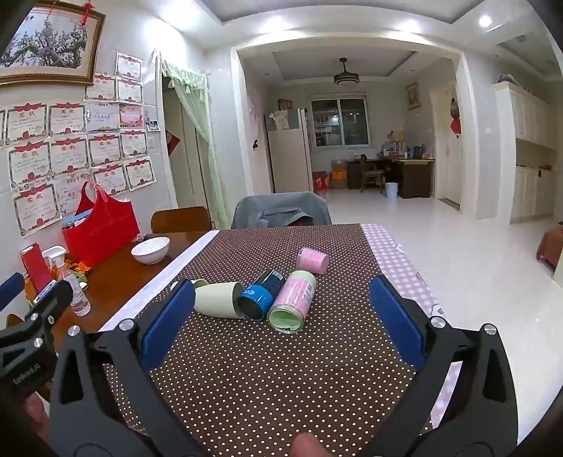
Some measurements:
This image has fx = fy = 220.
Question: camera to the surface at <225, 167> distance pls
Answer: about 2.49 m

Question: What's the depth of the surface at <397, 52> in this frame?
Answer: about 2.45 m

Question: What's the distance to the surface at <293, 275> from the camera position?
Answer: about 0.44 m

